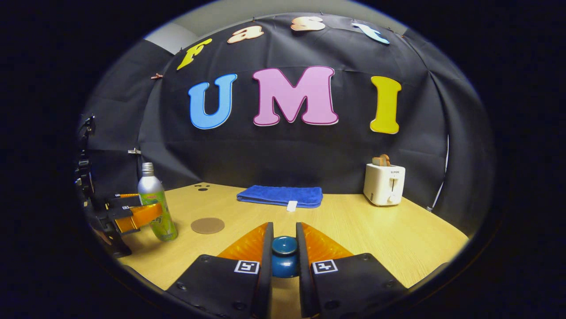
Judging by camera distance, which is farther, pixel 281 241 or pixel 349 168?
pixel 349 168

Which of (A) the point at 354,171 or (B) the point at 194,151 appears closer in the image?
(A) the point at 354,171

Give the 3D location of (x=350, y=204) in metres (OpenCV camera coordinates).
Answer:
(0.279, 0.193, 0.523)

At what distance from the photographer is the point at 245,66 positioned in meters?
0.576

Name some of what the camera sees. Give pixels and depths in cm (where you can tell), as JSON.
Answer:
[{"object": "round brown coaster", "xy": [208, 225], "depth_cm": 32.3}, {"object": "white toaster", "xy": [384, 183], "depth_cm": 42.1}, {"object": "teacup lid", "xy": [283, 256], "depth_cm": 8.9}, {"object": "bottle", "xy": [166, 228]}, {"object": "folded blue towel", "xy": [279, 196], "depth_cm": 59.6}, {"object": "table", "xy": [353, 225], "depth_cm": 33.8}]

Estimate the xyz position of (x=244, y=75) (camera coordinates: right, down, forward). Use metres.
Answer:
(-0.210, -0.528, 0.595)

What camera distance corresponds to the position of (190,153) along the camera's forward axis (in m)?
0.799

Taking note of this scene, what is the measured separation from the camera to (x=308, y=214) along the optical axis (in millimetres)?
452

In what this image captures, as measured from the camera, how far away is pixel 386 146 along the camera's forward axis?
55.2cm

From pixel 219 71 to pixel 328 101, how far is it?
655mm

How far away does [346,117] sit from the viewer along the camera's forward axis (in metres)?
0.560

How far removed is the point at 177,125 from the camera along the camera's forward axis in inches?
29.51

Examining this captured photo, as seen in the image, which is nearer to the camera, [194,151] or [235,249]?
[235,249]

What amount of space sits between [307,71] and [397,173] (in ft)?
2.063

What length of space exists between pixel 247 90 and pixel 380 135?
69.9cm

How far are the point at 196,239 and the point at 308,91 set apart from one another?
2.412 ft

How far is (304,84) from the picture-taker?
1.812ft

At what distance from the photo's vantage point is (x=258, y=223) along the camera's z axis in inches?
14.83
